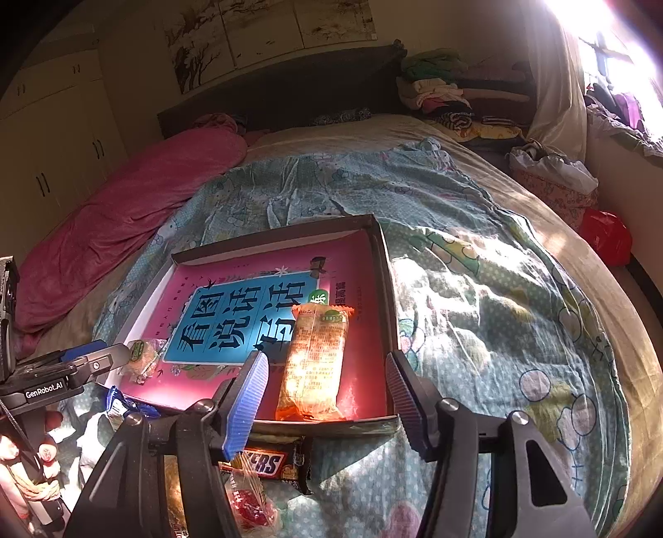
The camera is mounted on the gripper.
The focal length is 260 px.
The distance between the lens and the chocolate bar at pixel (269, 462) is 0.13 m.
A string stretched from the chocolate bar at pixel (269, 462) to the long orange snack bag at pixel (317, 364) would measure 0.07 m.
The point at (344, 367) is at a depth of 0.18 m.
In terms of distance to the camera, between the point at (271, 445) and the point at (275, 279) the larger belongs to the point at (275, 279).
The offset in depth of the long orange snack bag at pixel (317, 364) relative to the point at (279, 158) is -0.41 m.
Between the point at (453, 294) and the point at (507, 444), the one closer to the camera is the point at (507, 444).
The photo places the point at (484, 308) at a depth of 0.19 m.
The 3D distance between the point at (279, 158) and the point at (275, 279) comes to 0.44 m.
